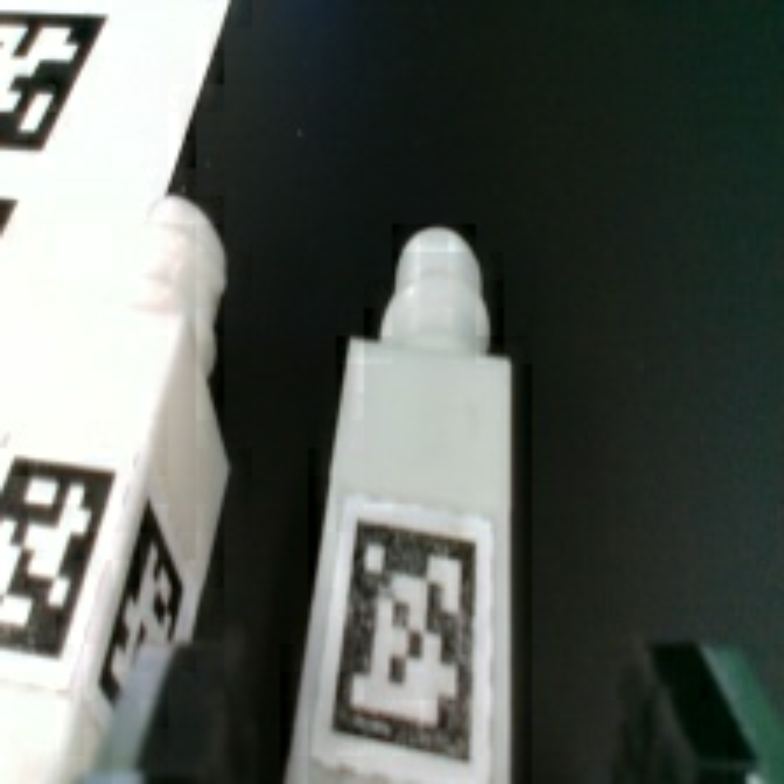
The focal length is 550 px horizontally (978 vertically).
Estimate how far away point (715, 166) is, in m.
0.165
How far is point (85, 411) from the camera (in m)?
0.099
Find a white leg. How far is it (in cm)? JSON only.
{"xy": [428, 526], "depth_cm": 8.8}
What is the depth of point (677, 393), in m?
0.135
